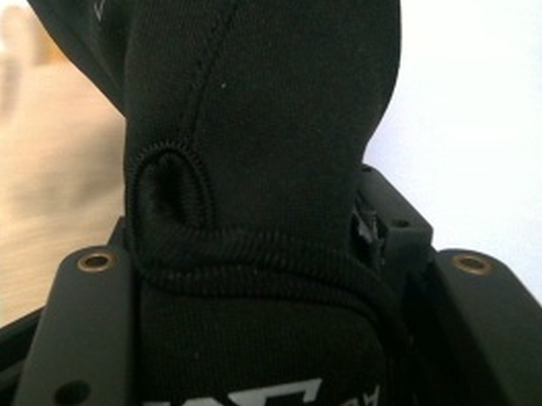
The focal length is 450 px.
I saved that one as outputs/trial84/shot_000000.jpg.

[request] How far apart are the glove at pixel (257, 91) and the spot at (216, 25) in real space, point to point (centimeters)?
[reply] 1.3 cm
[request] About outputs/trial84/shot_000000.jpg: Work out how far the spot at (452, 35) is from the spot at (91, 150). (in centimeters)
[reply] 19.6 cm
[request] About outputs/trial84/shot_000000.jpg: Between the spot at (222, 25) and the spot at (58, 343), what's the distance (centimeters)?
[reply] 5.6 cm
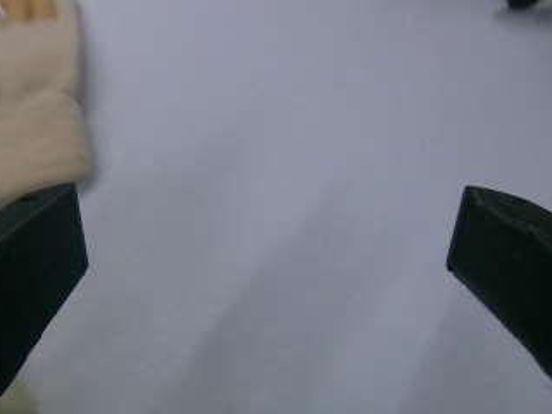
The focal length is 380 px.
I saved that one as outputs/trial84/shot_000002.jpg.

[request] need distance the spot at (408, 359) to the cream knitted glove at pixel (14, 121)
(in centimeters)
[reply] 21.8 cm
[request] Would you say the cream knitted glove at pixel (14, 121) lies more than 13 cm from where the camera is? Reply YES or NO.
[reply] YES
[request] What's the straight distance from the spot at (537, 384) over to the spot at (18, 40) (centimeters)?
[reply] 31.2 cm
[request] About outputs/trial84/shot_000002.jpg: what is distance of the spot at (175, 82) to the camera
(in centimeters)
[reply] 22.7 cm
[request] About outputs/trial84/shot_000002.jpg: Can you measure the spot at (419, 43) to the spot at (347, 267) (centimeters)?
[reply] 15.2 cm
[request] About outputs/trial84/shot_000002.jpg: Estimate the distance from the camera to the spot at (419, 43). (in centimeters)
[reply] 23.4 cm
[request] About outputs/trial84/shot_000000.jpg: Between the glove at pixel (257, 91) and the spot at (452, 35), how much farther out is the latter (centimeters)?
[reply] 17.3 cm
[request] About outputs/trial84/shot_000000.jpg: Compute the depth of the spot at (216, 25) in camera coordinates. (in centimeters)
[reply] 7.5 cm
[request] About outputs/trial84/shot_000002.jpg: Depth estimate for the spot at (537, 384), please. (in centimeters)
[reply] 14.5 cm
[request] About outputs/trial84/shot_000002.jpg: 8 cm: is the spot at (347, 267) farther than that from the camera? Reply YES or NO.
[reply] YES
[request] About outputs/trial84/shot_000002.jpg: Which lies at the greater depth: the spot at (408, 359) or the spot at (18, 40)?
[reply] the spot at (18, 40)
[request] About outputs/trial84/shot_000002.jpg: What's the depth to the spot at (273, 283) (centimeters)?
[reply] 16.5 cm
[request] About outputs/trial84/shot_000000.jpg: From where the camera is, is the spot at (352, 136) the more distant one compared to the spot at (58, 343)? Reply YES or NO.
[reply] YES
